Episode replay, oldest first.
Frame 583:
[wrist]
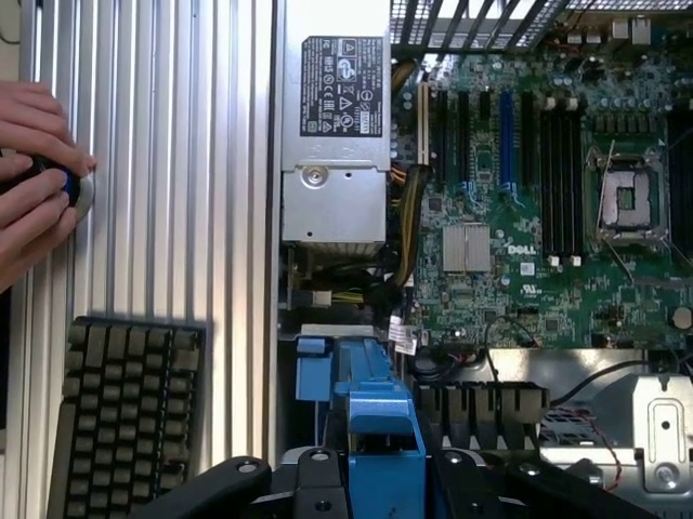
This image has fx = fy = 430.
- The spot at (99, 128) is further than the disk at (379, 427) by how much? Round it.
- 33 centimeters.
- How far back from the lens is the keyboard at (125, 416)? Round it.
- 39 centimeters.
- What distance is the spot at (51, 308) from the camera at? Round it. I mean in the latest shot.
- 43 centimeters.
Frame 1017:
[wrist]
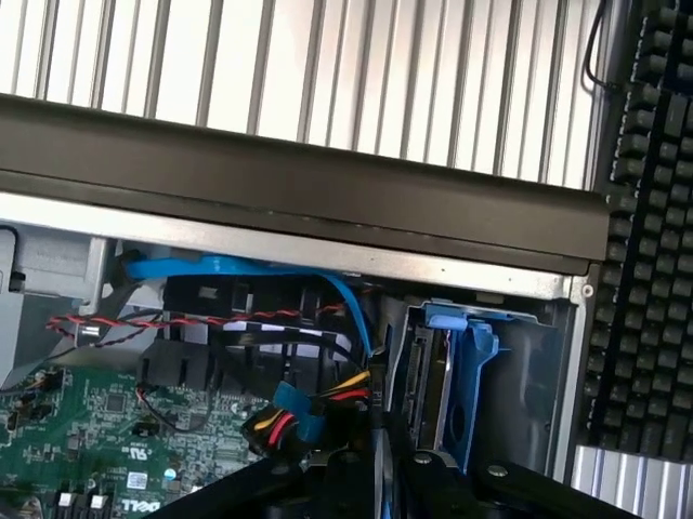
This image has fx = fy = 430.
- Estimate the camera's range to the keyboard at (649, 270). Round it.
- 33 centimeters.
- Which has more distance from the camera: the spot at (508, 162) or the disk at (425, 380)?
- The spot at (508, 162).
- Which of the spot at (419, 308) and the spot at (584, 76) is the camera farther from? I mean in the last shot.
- The spot at (584, 76).
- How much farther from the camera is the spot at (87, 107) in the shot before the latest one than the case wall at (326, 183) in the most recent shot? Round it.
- 28 centimeters.
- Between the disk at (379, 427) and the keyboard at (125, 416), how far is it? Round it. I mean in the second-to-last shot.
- 36 centimeters.
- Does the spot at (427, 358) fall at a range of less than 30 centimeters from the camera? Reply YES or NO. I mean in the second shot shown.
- YES.
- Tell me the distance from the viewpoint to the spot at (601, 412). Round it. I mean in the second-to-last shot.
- 35 centimeters.
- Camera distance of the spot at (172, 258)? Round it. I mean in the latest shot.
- 17 centimeters.
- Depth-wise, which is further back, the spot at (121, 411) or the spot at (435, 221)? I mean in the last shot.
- The spot at (121, 411).
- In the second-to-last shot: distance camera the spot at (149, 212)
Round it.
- 43 centimeters.
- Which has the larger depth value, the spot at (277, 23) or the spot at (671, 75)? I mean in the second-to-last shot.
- The spot at (671, 75).
